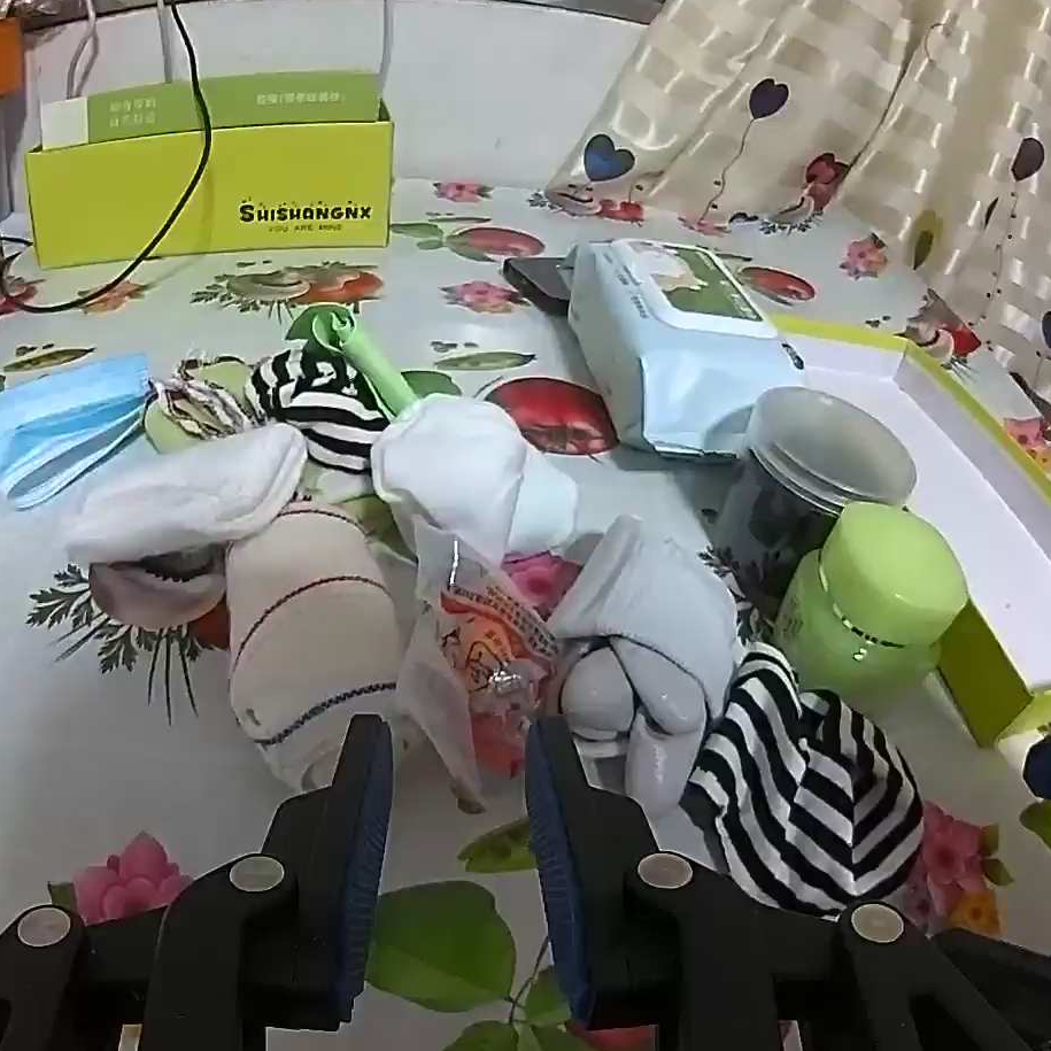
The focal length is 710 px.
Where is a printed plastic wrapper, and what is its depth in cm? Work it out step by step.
Position in the image: (478, 656)
Edge pixels: (468, 802), (489, 563)
Size in pixels = sqrt((489 - 468)^2 + (802 - 563)^2) = 240 px
Physical size ≈ 6.6 cm
Depth = focal length * physical size / size in pixels = 710 * 6.6 / 240 = 19.5 cm
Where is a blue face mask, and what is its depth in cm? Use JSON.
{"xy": [44, 432], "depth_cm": 25.7}
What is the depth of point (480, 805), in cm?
18.1
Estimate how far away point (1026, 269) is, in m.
0.603
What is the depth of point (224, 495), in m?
0.186
